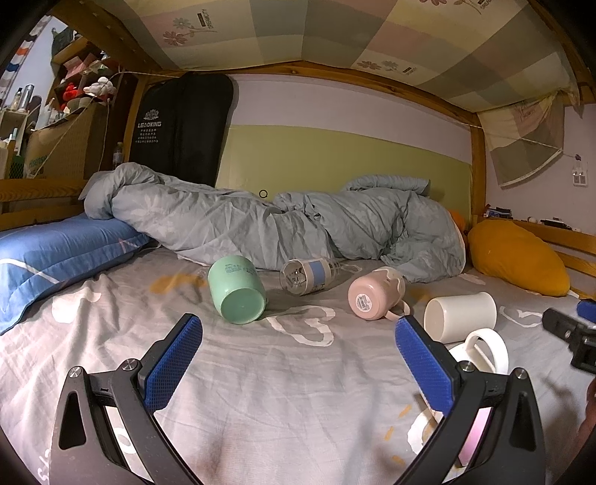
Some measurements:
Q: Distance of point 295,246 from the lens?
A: 646 mm
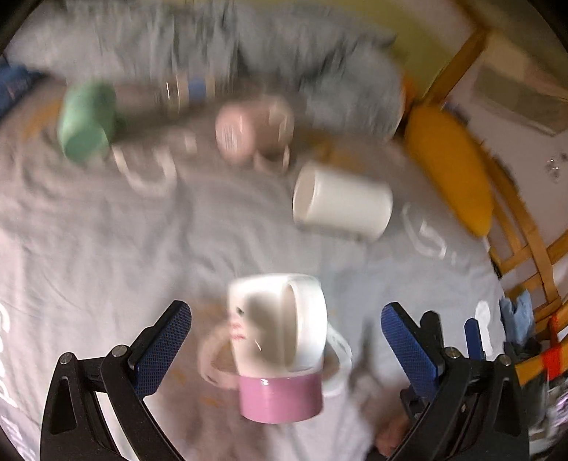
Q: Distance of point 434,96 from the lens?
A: 876 mm
